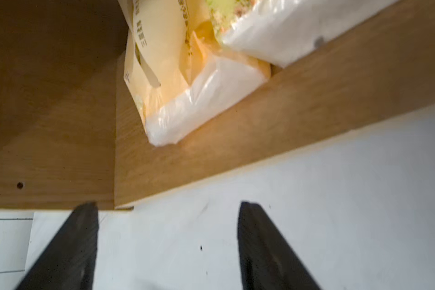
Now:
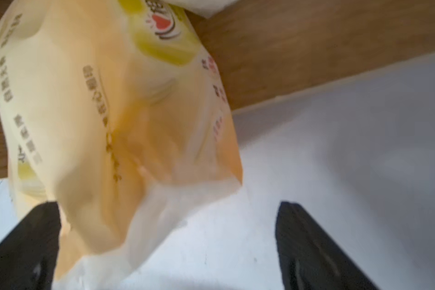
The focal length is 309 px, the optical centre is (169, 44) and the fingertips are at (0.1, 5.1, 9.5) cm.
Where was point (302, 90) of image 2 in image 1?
[370, 125]
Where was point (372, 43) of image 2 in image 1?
[426, 84]
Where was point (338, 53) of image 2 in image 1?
[398, 93]
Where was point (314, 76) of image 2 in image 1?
[381, 112]
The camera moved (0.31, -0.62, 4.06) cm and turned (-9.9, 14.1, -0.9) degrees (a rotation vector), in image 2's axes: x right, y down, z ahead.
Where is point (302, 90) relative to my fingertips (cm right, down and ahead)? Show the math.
Same point in image 1: (370, 125)
Lens distortion: small
Corrected for the turn = (370, 125) rotated by (9.9, -14.1, 0.9) degrees = (270, 66)
Parallax in x = 270 − 302 = -32 px
Pixels from centre = 270 − 169 = 101 px
Depth = (focal length × move right − pixels from centre × move ahead) / parallax = (309 × 0.31 − 101 × 4.06) / (-32) = (95.79 − 410.06) / (-32) = -314.27 / (-32) = 9.8 cm
Right of the camera = (x − centre x) × depth / focal length = (302 − 169) × 9.8 / 309 = 4.2 cm
Down from the camera = (y − centre y) × depth / focal length = (90 − 44) × 9.8 / 309 = 1.5 cm
From the fingertips = (right, down, depth) − fingertips = (4.2, 1.5, 9.8) − (0.1, 5.1, 9.5) = (4.1, -3.6, 0.3) cm
Between the fingers? no
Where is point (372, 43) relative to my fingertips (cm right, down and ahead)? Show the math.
Same point in image 1: (426, 84)
Lens distortion: small
Corrected for the turn = (426, 84) rotated by (9.9, -14.1, 0.9) degrees = (316, 31)
Parallax in x = 316 − 372 = -56 px
Pixels from centre = 316 − 169 = 147 px
Depth = (focal length × move right − pixels from centre × move ahead) / parallax = (309 × 0.31 − 147 × 4.06) / (-56) = (95.79 − 596.82) / (-56) = -501.03 / (-56) = 8.9 cm
Right of the camera = (x − centre x) × depth / focal length = (372 − 169) × 8.9 / 309 = 5.8 cm
Down from the camera = (y − centre y) × depth / focal length = (43 − 44) × 8.9 / 309 = 0.0 cm
From the fingertips = (right, down, depth) − fingertips = (5.8, 0.0, 8.9) − (0.1, 5.1, 9.5) = (5.7, -5.1, -0.6) cm
Between the fingers? no
